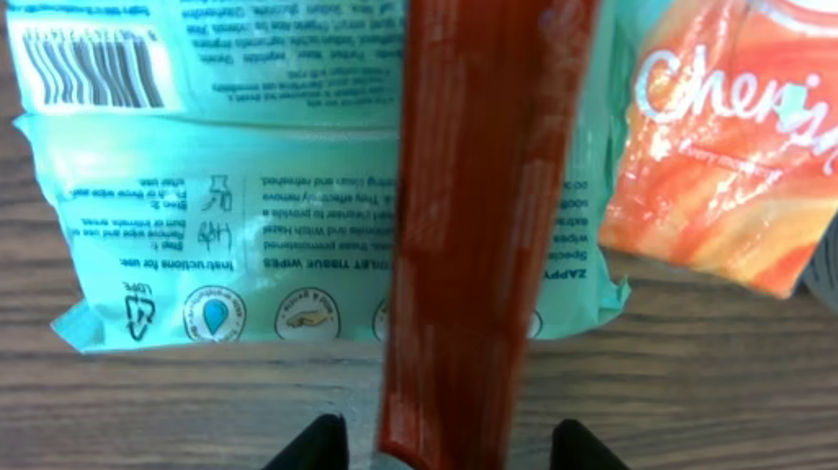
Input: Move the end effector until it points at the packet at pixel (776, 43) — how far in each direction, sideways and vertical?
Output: right by 2.2 in, up by 2.6 in
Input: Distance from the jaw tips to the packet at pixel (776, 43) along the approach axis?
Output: 1.0 in
